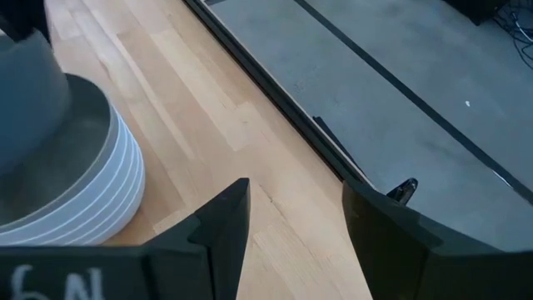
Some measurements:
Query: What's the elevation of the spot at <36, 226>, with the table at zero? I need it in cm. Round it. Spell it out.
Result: Twelve centimetres.
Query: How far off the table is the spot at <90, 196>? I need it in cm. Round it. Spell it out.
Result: Eleven centimetres.
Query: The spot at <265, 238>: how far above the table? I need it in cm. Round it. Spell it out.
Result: Zero centimetres.
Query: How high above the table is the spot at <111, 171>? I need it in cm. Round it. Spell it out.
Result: Eleven centimetres.
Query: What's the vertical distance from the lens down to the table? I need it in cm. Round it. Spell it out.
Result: Thirty-four centimetres.
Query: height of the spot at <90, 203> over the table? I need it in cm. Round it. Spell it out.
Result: Eleven centimetres.
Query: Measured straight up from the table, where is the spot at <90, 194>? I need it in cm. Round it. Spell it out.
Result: Eleven centimetres.
